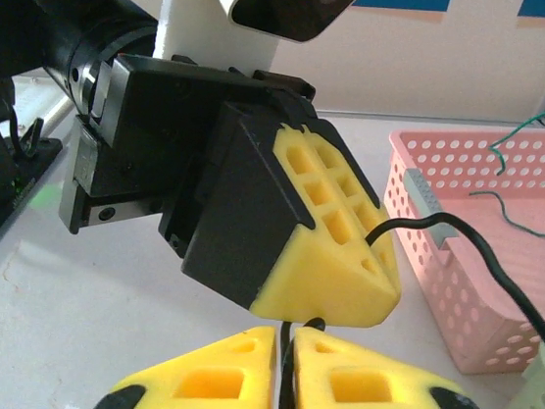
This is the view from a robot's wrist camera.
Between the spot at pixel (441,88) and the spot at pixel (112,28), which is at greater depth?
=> spot at pixel (441,88)
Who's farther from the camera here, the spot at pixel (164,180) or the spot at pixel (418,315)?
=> spot at pixel (418,315)
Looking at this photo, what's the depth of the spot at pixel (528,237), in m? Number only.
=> 0.370
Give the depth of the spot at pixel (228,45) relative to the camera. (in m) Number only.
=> 0.134
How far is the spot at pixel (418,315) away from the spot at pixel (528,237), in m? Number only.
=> 0.163
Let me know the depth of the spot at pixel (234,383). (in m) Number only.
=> 0.073
